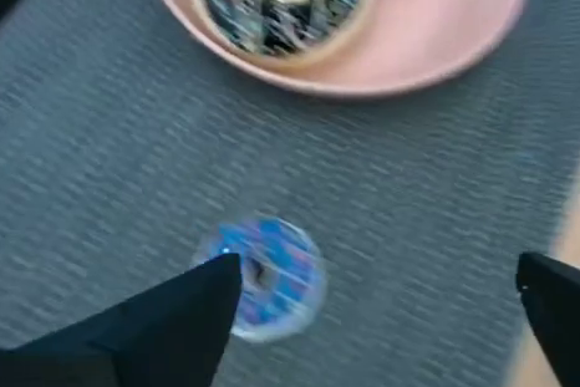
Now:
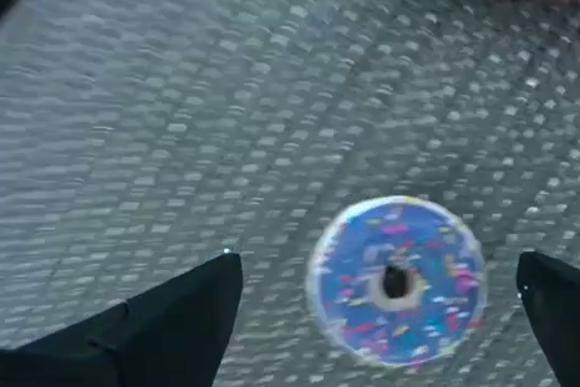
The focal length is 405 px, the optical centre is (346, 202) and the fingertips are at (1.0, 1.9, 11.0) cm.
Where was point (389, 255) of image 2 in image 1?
[252, 252]
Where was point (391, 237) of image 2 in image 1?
[251, 238]
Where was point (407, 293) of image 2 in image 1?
[269, 281]
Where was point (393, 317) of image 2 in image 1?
[263, 297]
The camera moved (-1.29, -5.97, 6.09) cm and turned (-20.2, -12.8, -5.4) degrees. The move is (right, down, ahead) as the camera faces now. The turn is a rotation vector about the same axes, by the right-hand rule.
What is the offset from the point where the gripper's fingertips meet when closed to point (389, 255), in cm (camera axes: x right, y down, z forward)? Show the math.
Match in image 1: (252, 252)
Lens distortion: small
With the camera's turn undone = (252, 252) rotated by (20.2, 12.8, 5.4) degrees = (346, 103)
Disparity in y = 103 − 255 = -152 px
Pixels from centre = 103 − 202 = -99 px
Depth = (focal length × move down − pixels from centre × move ahead) ÷ disparity = (405 × (-5.97) − (-99) × 6.09) ÷ (-152) = (-2417.85 − (-602.91)) ÷ (-152) = -1814.94 ÷ (-152) = 11.9 cm
Right of the camera = (x − centre x) × depth ÷ focal length = (389 − 346) × 11.9 ÷ 405 = 1.3 cm
Down from the camera = (y − centre y) × depth ÷ focal length = (255 − 202) × 11.9 ÷ 405 = 1.6 cm
From the fingertips = (right, down, depth) − fingertips = (1.3, 1.6, 11.9) − (1.0, 1.9, 11.0) = (0.3, -0.3, 0.9) cm
Between the fingers? maybe
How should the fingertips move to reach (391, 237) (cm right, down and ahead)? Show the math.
Match in image 1: (251, 238)
Lens distortion: small
With the camera's turn undone = (251, 238) rotated by (20.2, 12.8, 5.4) degrees = (346, 88)
Disparity in y = 88 − 237 = -149 px
Pixels from centre = 88 − 202 = -114 px
Depth = (focal length × move down − pixels from centre × move ahead) ÷ disparity = (405 × (-5.97) − (-114) × 6.09) ÷ (-149) = (-2417.85 − (-694.26)) ÷ (-149) = -1723.59 ÷ (-149) = 11.6 cm
Right of the camera = (x − centre x) × depth ÷ focal length = (391 − 346) × 11.6 ÷ 405 = 1.3 cm
Down from the camera = (y − centre y) × depth ÷ focal length = (237 − 202) × 11.6 ÷ 405 = 1.0 cm
From the fingertips = (right, down, depth) − fingertips = (1.3, 1.0, 11.6) − (1.0, 1.9, 11.0) = (0.3, -0.9, 0.6) cm
Between the fingers? maybe
